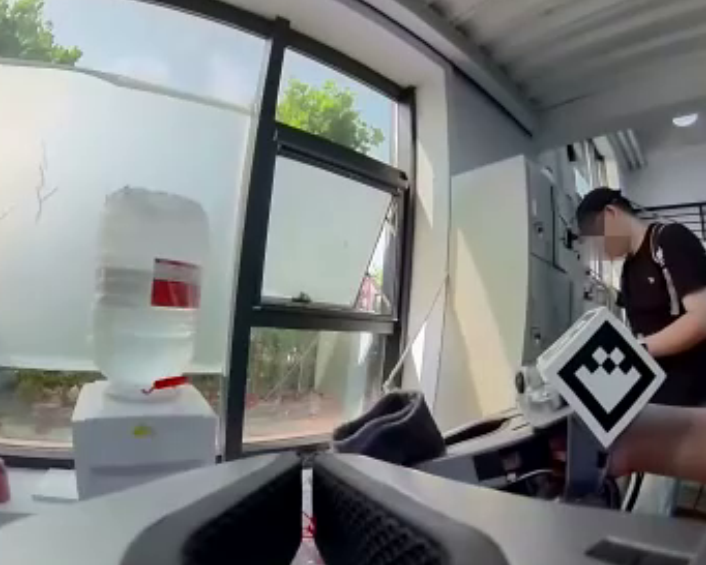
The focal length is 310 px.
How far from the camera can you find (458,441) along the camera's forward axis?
0.26 metres

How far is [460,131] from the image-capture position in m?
1.73

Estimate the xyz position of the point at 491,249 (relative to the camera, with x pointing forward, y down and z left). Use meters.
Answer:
(1.396, -0.152, -0.631)

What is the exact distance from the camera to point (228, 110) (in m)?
1.28

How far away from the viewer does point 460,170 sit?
1695 mm

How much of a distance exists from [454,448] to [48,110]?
1646 millimetres

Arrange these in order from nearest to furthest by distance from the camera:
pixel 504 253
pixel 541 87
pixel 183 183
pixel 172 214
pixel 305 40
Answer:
pixel 172 214 → pixel 183 183 → pixel 504 253 → pixel 305 40 → pixel 541 87

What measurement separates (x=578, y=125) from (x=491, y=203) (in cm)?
159.7

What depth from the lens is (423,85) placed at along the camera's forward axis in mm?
1823

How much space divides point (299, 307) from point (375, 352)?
64.9 cm

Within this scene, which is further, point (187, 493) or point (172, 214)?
point (172, 214)

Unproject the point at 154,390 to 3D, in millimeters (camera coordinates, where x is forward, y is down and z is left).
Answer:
(585, 240, 436)

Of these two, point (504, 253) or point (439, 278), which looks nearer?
point (504, 253)

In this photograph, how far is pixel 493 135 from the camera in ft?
6.49

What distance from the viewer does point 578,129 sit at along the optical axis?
2.13m

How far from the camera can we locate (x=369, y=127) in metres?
1.81

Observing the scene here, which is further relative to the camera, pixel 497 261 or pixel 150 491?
pixel 497 261

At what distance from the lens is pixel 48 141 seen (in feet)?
2.74

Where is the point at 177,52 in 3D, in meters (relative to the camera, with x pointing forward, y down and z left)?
(1.129, -1.087, 0.772)

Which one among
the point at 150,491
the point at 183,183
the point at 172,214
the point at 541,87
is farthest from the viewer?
the point at 541,87

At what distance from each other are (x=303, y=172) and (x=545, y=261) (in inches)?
47.57

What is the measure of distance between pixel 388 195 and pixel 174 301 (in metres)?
1.46

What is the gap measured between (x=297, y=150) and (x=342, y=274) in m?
0.65
